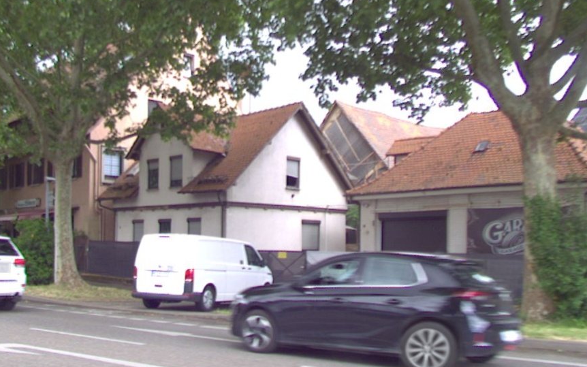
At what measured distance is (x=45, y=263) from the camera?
14334mm

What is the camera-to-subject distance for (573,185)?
14.7m

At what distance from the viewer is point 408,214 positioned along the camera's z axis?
2720 centimetres

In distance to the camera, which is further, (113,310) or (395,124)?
(395,124)

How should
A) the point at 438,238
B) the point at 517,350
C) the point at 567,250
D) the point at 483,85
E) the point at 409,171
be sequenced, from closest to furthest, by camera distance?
the point at 517,350 < the point at 567,250 < the point at 483,85 < the point at 438,238 < the point at 409,171

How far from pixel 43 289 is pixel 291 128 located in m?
16.4

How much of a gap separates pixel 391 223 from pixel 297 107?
6.05m

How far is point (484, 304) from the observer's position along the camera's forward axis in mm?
7643

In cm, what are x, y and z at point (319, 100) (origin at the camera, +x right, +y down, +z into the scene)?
(66, -223, 1931)

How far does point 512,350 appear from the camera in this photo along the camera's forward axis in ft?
24.4

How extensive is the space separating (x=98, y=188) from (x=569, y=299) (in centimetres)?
2744

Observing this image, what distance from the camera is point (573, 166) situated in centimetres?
1476

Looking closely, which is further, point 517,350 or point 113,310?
point 113,310

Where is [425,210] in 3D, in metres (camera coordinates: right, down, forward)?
(4.99, 1.02, 26.61)

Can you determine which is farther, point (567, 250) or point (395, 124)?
point (395, 124)

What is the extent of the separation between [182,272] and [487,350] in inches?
385

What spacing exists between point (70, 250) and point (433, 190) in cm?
1335

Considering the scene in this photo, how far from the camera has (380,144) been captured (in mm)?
39662

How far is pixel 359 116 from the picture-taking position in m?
40.9

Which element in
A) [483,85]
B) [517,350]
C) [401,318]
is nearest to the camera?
[517,350]

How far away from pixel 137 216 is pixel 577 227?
66.4 ft

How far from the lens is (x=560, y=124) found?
567 inches

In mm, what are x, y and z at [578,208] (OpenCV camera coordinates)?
(5784, 534, 14559)
